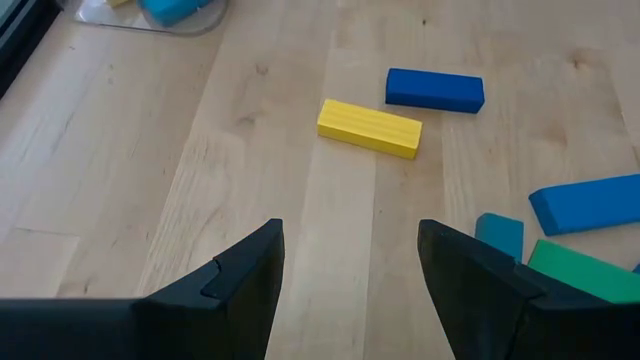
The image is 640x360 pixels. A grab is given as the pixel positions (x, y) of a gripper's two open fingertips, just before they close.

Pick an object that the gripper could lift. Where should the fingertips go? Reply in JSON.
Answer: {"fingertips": [[360, 158], [375, 107]]}

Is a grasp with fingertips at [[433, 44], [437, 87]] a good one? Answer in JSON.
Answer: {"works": false, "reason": "finger_hits_object"}

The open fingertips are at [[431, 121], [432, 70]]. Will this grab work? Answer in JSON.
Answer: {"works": true}

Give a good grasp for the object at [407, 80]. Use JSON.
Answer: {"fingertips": [[376, 80], [489, 108]]}

